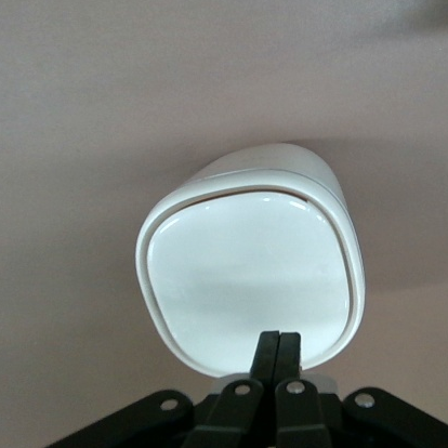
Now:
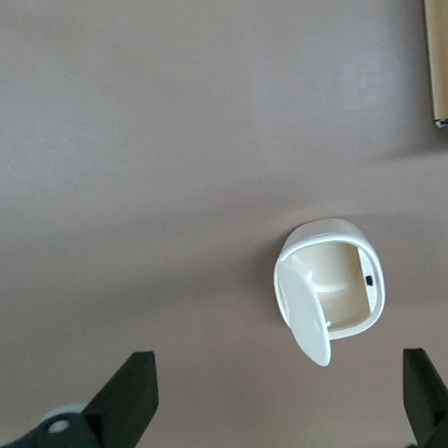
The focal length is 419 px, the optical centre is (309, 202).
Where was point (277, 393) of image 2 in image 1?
hidden
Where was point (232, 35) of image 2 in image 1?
out of view
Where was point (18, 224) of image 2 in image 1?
out of view
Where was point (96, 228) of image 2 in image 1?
out of view
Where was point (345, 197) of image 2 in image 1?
[305, 107]
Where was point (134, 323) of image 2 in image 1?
out of view
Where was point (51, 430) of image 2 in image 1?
on the gripper
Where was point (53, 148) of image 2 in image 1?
out of view
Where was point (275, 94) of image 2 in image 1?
out of view
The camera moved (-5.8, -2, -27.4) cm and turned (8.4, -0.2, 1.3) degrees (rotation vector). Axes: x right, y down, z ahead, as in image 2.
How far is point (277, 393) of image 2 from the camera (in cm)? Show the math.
Match in image 1: hidden, so can't triangulate
Depth by eye ≈ 68.6 cm
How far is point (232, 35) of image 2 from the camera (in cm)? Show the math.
Match in image 1: out of view, so can't triangulate
Depth by eye ≈ 59.1 cm
